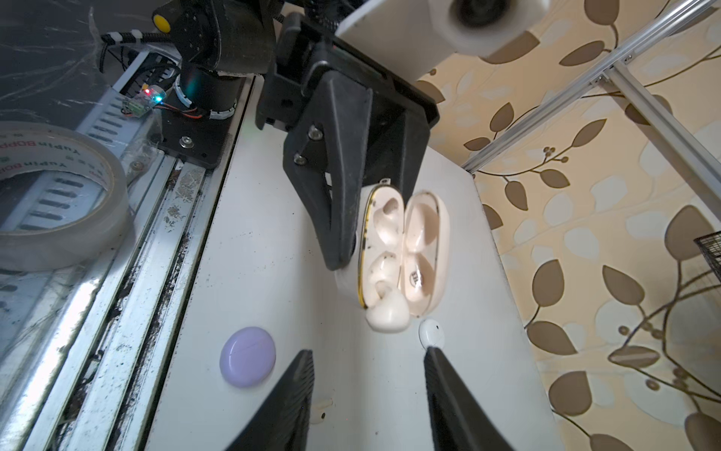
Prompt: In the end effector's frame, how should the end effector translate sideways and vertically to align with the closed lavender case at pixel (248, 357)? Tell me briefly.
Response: Go 0.11 m to the left and 0.13 m down.

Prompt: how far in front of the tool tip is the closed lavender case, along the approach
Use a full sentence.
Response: The along-axis distance from the fingertips to the closed lavender case works out to 0.10 m.

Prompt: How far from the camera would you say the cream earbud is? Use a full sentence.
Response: Measured from the camera, the cream earbud is 0.10 m away.

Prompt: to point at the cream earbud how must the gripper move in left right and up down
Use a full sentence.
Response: The alignment correction needed for the cream earbud in the gripper frame is 0.01 m to the right and 0.01 m up.

